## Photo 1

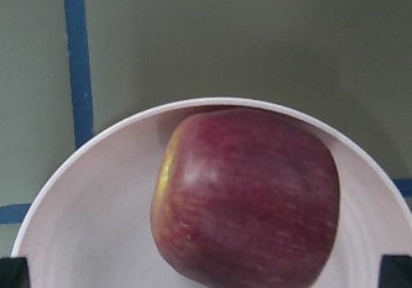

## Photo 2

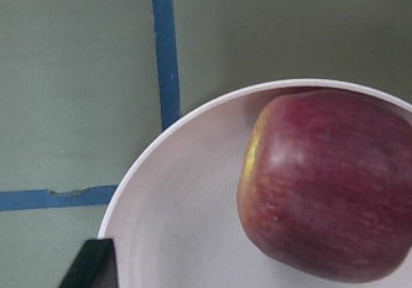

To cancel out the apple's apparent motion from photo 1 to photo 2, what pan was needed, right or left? right
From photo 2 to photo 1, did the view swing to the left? no
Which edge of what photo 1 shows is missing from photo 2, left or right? right
